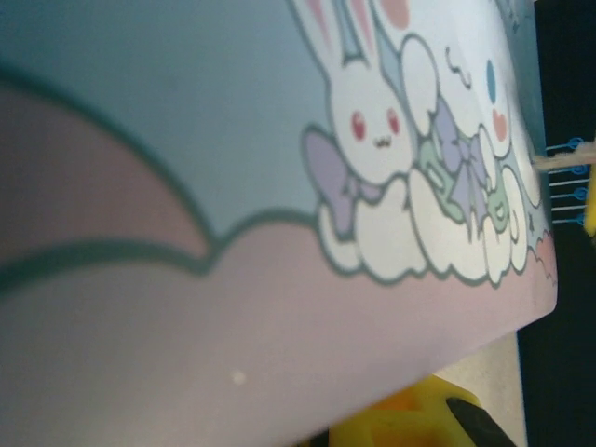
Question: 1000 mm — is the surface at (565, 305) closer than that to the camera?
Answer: yes

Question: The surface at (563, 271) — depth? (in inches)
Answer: roughly 20.7 in

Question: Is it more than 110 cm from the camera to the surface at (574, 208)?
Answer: no

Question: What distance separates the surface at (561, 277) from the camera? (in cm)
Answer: roughly 52.8 cm

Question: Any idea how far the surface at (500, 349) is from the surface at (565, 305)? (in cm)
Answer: roughly 19.0 cm

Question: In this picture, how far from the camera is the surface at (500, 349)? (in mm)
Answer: roughly 417 mm

